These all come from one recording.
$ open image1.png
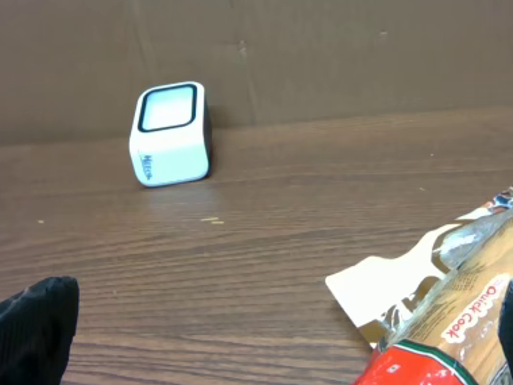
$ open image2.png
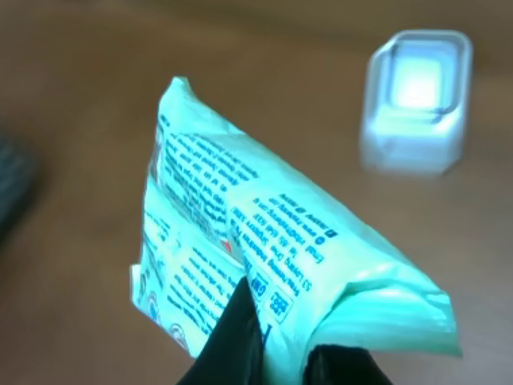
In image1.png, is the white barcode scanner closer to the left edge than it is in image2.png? yes
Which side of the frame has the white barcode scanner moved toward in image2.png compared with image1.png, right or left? right
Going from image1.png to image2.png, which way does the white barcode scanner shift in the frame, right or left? right
